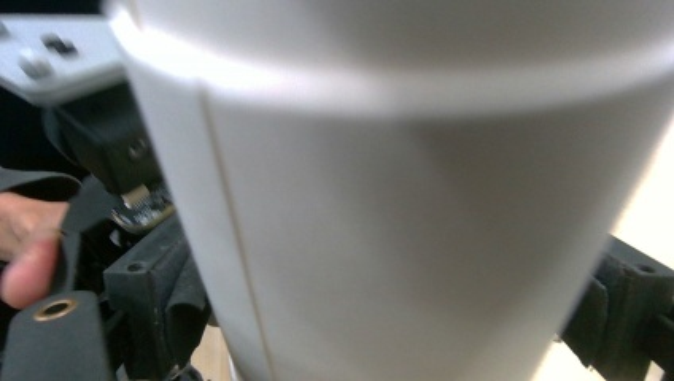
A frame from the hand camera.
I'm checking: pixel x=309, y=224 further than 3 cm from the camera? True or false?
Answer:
true
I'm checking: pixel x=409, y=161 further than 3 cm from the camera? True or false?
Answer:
true
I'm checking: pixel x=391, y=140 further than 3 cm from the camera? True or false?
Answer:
true
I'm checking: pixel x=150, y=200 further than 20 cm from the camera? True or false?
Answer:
false
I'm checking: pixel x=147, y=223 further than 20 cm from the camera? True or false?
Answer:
false
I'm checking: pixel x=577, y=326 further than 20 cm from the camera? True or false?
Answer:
false
